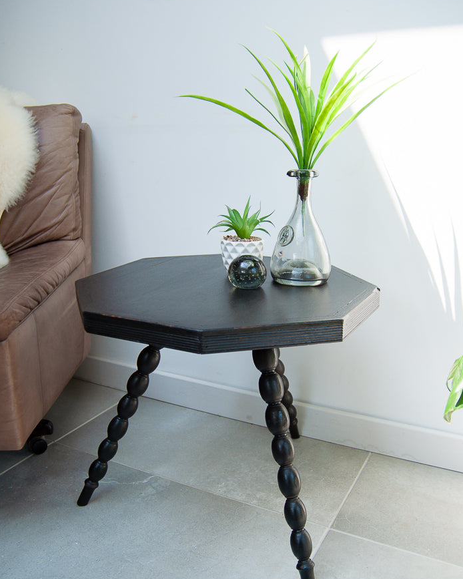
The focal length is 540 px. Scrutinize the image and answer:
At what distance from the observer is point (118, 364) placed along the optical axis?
1.91 m

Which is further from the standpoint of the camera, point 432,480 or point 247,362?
point 247,362

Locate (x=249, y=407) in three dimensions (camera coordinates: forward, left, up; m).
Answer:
(1.69, -0.06, -0.36)

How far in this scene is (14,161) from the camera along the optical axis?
4.98 feet

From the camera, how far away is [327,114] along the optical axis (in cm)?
111

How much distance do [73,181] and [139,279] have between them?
555 millimetres

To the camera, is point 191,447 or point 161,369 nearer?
point 191,447

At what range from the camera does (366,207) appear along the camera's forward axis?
4.73 feet

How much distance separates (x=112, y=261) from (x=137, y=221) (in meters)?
0.18

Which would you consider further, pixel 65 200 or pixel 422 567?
pixel 65 200

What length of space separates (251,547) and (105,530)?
1.09ft

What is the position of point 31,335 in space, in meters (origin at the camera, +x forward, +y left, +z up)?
(1.30, 0.48, -0.11)

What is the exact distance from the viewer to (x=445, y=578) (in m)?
1.09

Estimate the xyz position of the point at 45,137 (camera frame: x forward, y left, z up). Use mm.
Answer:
(1575, 546, 445)

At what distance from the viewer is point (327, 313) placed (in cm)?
98

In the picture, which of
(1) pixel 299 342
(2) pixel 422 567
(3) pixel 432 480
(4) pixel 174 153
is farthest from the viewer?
(4) pixel 174 153

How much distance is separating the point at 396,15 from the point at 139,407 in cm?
138

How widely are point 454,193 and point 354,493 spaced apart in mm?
779

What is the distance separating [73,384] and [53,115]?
3.08 ft

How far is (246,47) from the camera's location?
4.90 feet

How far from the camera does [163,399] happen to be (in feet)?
6.07

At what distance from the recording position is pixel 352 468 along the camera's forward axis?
147cm

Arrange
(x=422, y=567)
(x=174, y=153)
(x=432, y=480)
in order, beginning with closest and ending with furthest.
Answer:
(x=422, y=567) < (x=432, y=480) < (x=174, y=153)
